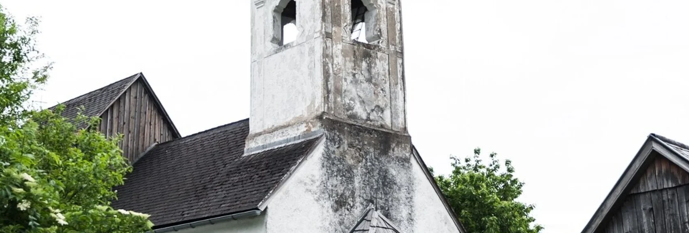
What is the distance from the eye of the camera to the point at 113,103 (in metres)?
23.2

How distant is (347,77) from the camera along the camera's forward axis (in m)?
18.3

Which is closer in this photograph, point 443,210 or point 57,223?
point 57,223

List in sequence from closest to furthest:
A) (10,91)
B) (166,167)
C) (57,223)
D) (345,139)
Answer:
(57,223)
(10,91)
(345,139)
(166,167)

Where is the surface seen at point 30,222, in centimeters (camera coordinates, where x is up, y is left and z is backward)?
(-110, 328, -972)

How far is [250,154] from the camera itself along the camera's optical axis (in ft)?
61.9

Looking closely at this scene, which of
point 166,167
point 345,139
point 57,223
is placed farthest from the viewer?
point 166,167

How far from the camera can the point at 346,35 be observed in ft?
61.2

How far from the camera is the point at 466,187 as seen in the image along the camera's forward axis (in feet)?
91.7

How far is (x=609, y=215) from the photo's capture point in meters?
11.6

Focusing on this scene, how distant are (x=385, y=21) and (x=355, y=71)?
1.53 metres

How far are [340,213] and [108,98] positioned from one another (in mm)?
8915

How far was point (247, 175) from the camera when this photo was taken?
697 inches

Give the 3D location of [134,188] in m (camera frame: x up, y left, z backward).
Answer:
(-1.59, 4.62, -20.58)

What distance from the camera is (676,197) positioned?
11027mm

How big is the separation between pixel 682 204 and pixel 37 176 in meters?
7.43

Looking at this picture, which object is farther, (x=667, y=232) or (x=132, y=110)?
(x=132, y=110)

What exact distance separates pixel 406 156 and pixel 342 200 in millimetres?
2028

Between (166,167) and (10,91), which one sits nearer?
(10,91)

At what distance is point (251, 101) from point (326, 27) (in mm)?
2358

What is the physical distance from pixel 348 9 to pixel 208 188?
14.8ft

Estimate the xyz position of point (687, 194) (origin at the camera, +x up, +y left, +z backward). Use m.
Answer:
(-0.91, -3.97, -10.92)

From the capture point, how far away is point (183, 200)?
60.2ft
